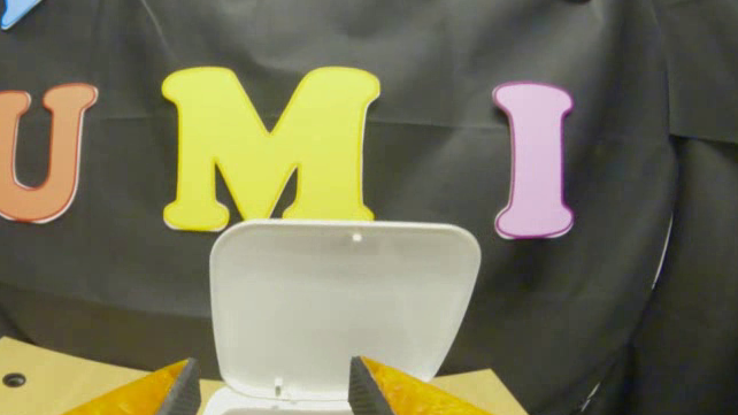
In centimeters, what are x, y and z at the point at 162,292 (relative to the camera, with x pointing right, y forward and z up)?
(-34.7, 54.6, -17.1)

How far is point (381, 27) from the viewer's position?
0.549 m

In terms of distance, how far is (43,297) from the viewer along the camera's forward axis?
19.38 inches

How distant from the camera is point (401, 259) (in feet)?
0.831

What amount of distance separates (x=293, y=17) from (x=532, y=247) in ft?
2.003

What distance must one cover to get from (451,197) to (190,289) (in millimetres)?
470

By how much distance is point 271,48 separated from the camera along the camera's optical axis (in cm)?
52.1

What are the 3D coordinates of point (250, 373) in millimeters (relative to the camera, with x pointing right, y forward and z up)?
(-92, 271, -160)

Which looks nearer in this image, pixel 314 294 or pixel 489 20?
pixel 314 294

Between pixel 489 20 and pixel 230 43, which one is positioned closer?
pixel 230 43

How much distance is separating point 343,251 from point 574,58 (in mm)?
645

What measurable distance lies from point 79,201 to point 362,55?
561mm

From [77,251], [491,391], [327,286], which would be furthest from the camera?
[491,391]

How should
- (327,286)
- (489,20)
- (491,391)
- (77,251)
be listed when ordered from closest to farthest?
(327,286), (77,251), (489,20), (491,391)

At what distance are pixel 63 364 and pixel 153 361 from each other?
0.219 meters

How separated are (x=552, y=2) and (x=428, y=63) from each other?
0.342m

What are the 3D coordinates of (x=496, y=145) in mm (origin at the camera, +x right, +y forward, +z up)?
(219, 591, 115)

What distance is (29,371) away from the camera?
43.2 centimetres

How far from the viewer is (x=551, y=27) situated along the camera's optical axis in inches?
22.33

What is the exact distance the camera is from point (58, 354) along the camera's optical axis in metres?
0.525

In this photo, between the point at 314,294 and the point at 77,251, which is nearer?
the point at 314,294

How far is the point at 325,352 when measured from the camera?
0.901ft

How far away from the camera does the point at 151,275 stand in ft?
1.765
